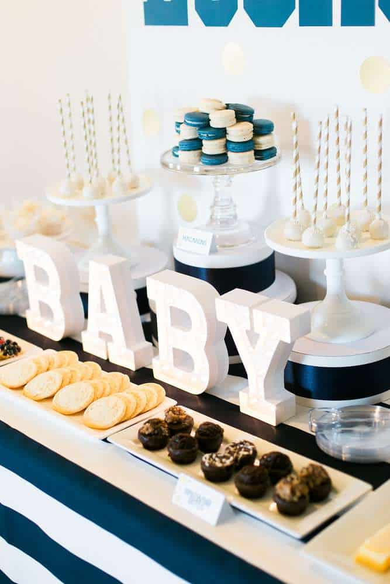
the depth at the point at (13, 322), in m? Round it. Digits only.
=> 2.42
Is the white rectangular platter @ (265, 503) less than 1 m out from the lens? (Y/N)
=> N.
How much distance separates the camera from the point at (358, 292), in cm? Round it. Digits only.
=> 223
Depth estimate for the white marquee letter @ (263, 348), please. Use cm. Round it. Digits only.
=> 191
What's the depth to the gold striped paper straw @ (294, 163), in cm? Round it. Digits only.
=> 199
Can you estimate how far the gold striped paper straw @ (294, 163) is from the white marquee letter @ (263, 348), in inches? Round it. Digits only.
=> 12
